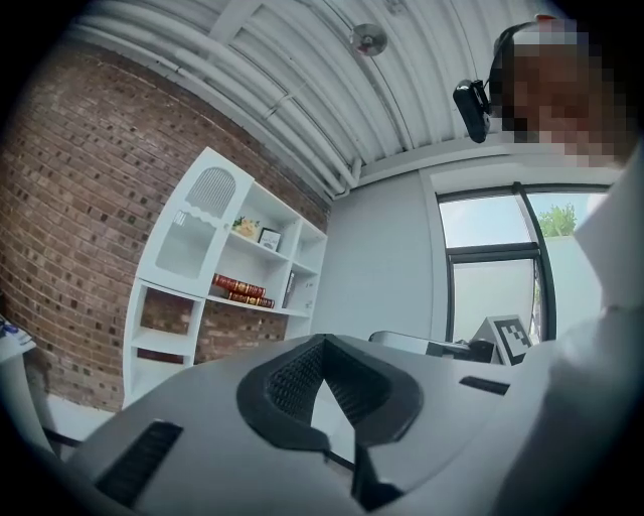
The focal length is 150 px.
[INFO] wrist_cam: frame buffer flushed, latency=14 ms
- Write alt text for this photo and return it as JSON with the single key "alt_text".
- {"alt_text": "Wide-angle view past a gripper toward a white shelving unit on a brick wall, with windows and a person on the right."}
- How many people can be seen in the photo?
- One person can be seen, at the right side of the photo.
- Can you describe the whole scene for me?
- The view looks up from a low angle in a room with a brick wall, a pale wall and a white ceiling with exposed pipes. A white shelving unit holding a few items stands against the bricks, and there are dark-framed windows on the right. A person with a blurred face leans in at the right, and a grey and black gripper fills the bottom of the view.
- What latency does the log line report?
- The log line reports a latency of 14 ms.
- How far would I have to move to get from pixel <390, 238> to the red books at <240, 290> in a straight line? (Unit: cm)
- 114.7cm
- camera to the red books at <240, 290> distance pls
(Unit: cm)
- 66.7cm
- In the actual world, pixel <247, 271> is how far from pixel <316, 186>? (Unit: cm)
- 119.3cm
